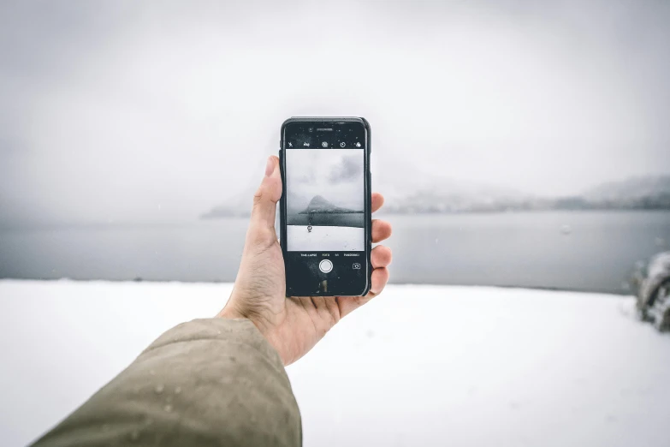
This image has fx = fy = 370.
Q1. The black smartphone at (325, 206) is how far from the camera?
A1. 29.2 cm

Q2. Guess the length of the black smartphone at (325, 206).
A2. 13.9 cm

Q3. Teleop here, how wide is the black smartphone at (325, 206) so I can set the jaws?
A3. 7.0 cm

